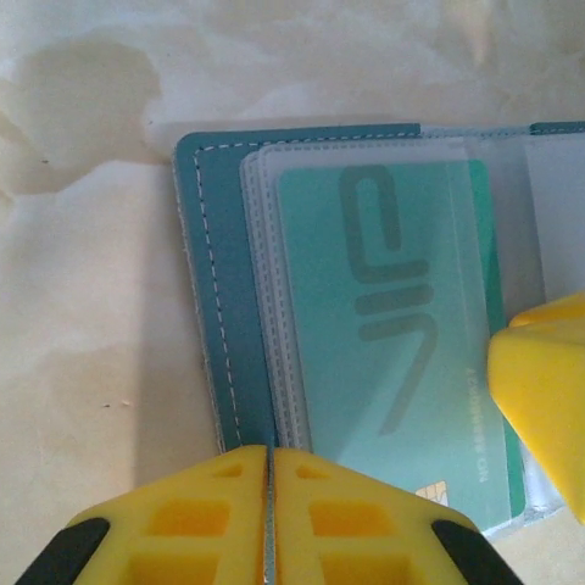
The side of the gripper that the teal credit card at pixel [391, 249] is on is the right.
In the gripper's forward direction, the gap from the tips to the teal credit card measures 26 millimetres.
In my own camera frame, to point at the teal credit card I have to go up.
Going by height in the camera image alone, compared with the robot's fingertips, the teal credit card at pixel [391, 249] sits higher.
